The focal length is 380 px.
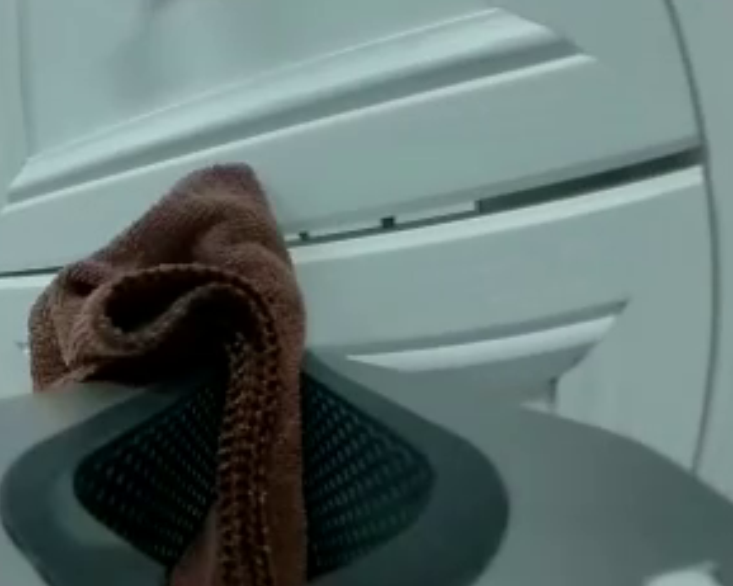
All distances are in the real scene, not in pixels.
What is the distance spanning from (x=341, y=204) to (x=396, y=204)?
16 mm

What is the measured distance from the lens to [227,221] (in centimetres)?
10.0

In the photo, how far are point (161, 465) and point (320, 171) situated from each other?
84 mm

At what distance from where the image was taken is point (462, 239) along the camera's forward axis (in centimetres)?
10.4

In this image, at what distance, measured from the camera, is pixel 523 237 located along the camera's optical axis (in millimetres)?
103

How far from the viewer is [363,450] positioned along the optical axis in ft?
0.280

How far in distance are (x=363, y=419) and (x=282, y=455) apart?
3.4 centimetres

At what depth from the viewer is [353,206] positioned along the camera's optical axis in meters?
0.107

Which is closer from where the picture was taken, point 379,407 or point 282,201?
point 379,407

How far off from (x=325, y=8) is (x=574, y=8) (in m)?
0.073

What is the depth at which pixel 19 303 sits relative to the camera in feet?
0.437

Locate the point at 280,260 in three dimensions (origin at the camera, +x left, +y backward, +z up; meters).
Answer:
(0.024, -0.105, 0.009)

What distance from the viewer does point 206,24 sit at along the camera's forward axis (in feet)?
0.320

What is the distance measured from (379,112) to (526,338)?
75mm

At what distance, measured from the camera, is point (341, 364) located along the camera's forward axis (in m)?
0.109

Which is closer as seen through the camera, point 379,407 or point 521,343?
point 379,407

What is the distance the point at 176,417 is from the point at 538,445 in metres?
0.072

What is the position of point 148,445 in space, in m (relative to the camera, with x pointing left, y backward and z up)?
(0.042, -0.072, -0.033)

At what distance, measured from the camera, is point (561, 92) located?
0.299 feet

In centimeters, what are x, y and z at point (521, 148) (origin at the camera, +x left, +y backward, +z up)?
(-4.3, -9.7, 3.6)
